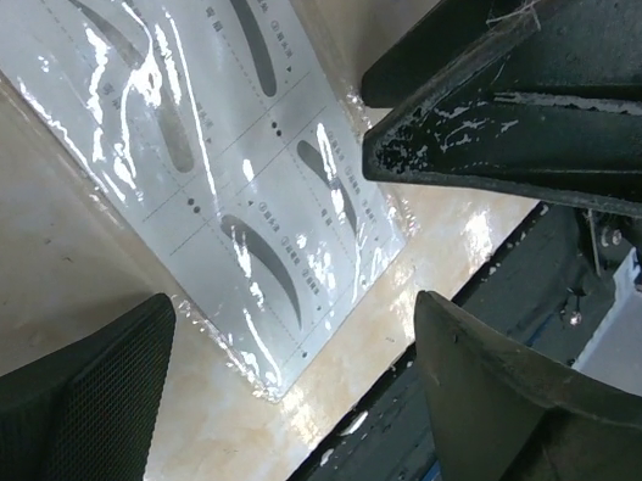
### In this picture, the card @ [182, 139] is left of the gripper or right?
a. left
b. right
a. left

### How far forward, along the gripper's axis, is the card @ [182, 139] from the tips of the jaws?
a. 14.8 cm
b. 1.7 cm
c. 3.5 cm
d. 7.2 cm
c. 3.5 cm

